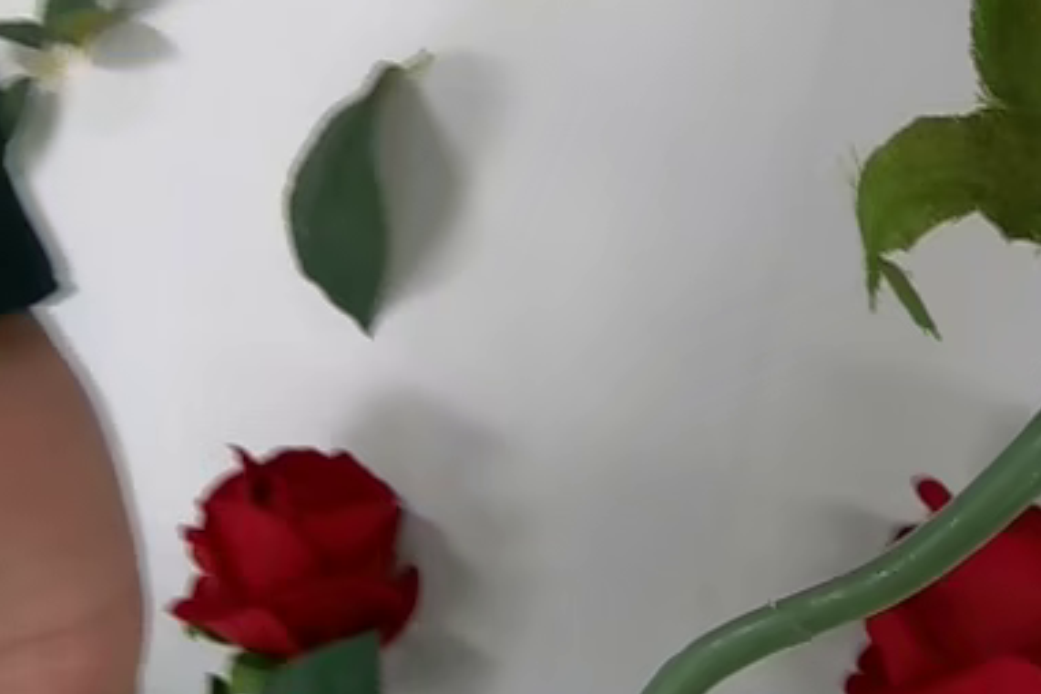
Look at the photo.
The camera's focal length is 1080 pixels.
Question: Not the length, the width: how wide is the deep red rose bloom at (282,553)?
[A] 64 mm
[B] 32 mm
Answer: [A]

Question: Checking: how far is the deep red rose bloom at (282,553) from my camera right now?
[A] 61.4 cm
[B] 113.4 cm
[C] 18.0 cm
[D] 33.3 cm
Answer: [D]

